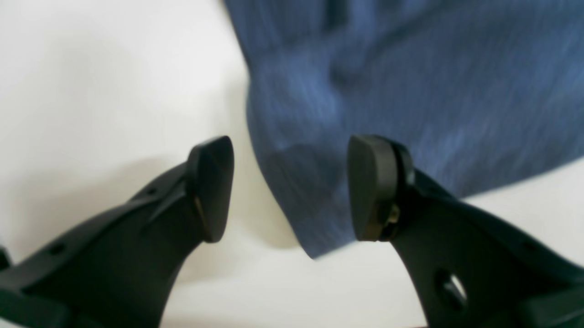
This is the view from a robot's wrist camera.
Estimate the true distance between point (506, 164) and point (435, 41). ~3.8 inches
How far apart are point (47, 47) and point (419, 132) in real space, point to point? ~10.8 inches
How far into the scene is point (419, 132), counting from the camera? ~6.4 inches
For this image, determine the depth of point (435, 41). ~5.8 inches
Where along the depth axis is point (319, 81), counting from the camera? ~6.4 inches
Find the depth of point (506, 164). ~6.5 inches
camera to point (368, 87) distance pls ~6.3 inches
